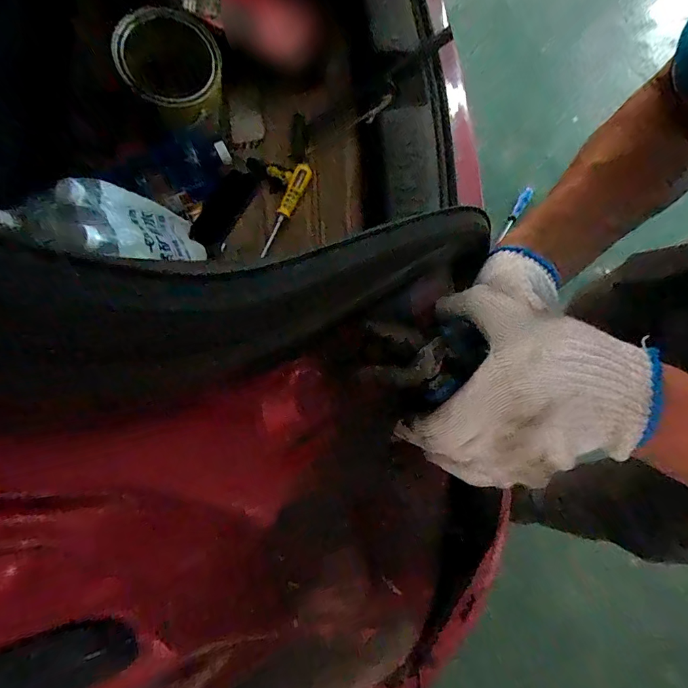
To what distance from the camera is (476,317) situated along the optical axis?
0.797 ft

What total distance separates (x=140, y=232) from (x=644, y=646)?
4.908 feet

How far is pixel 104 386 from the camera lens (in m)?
0.609

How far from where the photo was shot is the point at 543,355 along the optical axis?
218 mm

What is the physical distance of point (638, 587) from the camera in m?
1.038

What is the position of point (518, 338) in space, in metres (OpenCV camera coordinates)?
(0.100, -0.003, 0.227)

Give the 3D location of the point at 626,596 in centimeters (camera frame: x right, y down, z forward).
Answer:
(74.1, 66.1, 104.0)

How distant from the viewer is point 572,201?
13.14 inches

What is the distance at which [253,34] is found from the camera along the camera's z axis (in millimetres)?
772

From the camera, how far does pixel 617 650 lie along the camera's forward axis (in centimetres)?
102.0

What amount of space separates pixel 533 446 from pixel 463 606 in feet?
0.591

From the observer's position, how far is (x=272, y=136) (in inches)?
29.25

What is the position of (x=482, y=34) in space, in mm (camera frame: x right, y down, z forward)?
(537, -1197, 1536)

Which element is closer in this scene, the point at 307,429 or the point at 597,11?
the point at 307,429

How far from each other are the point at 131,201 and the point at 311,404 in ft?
1.820

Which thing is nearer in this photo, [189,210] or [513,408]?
[513,408]

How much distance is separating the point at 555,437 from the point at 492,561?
168 mm

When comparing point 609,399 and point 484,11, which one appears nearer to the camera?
point 609,399

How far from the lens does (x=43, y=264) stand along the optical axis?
20.10 inches

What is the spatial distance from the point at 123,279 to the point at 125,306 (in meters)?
0.045

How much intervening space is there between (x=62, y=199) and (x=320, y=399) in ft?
1.665

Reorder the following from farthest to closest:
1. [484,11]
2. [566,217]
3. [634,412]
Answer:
[484,11]
[566,217]
[634,412]

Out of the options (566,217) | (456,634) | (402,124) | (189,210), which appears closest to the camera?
(456,634)
